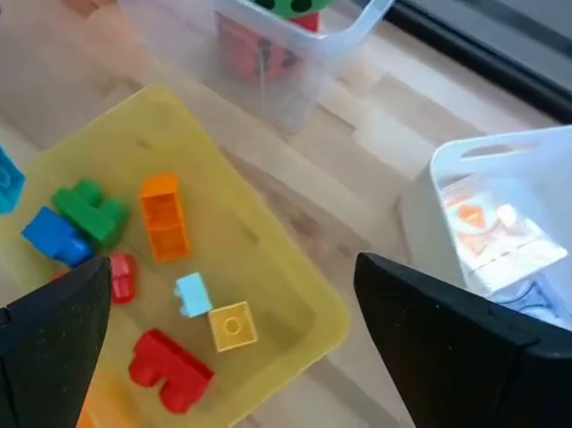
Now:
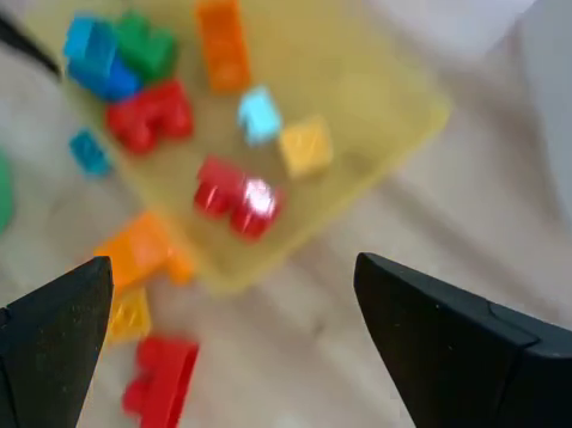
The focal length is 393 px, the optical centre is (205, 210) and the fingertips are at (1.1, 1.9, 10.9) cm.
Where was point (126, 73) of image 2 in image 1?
[76, 239]
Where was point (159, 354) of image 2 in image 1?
out of view
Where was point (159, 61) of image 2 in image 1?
[107, 233]
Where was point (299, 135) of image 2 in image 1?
[227, 318]
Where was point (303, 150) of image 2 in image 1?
[230, 329]
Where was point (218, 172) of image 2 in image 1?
[151, 349]
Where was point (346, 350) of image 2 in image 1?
out of view
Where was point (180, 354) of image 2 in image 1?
out of view
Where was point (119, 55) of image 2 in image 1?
[70, 225]
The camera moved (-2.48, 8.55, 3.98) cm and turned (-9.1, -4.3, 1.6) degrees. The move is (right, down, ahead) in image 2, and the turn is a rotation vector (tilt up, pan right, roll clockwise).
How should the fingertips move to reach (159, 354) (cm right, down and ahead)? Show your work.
Match in image 1: out of view, so can't triangulate
Estimated depth ≈ 26.8 cm
Right of the camera = (x - centre x) × depth / focal length = (159 - 205) × 26.8 / 393 = -3.1 cm
Down from the camera = (y - centre y) × depth / focal length = (354 - 210) × 26.8 / 393 = 9.8 cm
From the fingertips = (right, down, depth) - fingertips = (-3.1, 9.8, 26.8) - (1.1, 1.9, 10.9) = (-4.2, 7.9, 15.9) cm
Between the fingers? no
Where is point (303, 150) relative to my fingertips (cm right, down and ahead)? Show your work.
Match in image 1: (230, 329)
Lens distortion: small
Without the rotation = (230, 329) rotated by (9.1, 4.3, -1.6) degrees = (261, 263)
Parallax in y = 263 - 150 = 113 px
Pixels from centre = 263 - 210 = 53 px
Depth = (focal length × move down - pixels from centre × move ahead) / parallax = (393 × 8.55 - 53 × 3.98) / 113 = (3360.15 - 210.94) / 113 = 3149.21 / 113 = 27.9 cm
Right of the camera = (x - centre x) × depth / focal length = (303 - 205) × 27.9 / 393 = 7.0 cm
Down from the camera = (y - centre y) × depth / focal length = (150 - 210) × 27.9 / 393 = -4.3 cm
From the fingertips = (right, down, depth) - fingertips = (7.0, -4.3, 27.9) - (1.1, 1.9, 10.9) = (5.9, -6.2, 17.0) cm
Between the fingers? no
